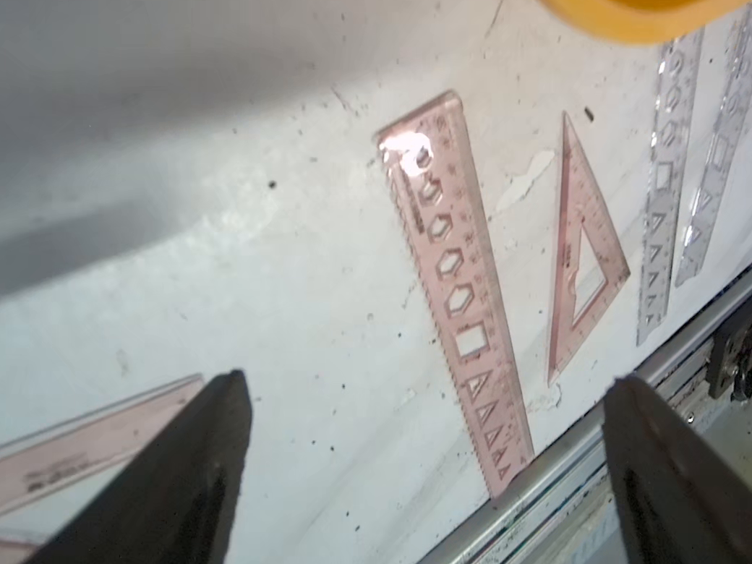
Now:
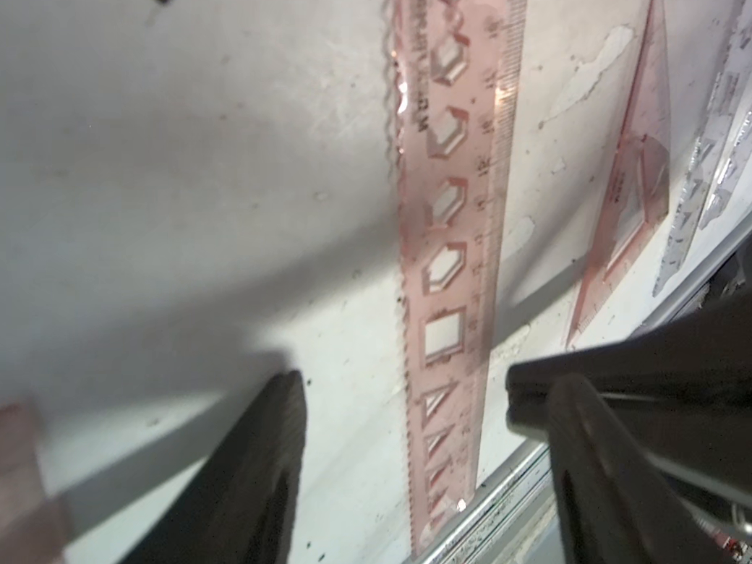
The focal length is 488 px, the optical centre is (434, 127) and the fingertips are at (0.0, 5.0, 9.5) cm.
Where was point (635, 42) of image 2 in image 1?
[557, 157]
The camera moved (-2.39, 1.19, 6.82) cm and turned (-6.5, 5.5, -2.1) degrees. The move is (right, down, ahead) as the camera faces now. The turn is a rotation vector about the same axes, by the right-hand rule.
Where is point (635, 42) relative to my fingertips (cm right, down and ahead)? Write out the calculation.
Same point in image 1: (557, 157)
Lens distortion: small
With the camera's turn undone = (557, 157) rotated by (6.5, -5.5, 2.1) degrees = (508, 105)
Parallax in x = 508 - 635 = -127 px
Pixels from centre = 508 - 434 = 74 px
Depth = (focal length * move right - pixels from centre * move ahead) / parallax = (488 * (-2.39) - 74 * 6.82) / (-127) = (-1166.32 - 504.68) / (-127) = -1671 / (-127) = 13.2 cm
Right of the camera = (x - centre x) * depth / focal length = (635 - 434) * 13.2 / 488 = 5.4 cm
Down from the camera = (y - centre y) * depth / focal length = (42 - 127) * 13.2 / 488 = -2.3 cm
Offset = (right, down, depth) - fingertips = (5.4, -2.3, 13.2) - (0.0, 5.0, 9.5) = (5.4, -7.3, 3.7) cm
If I closed now, would that point be between the fingertips? no
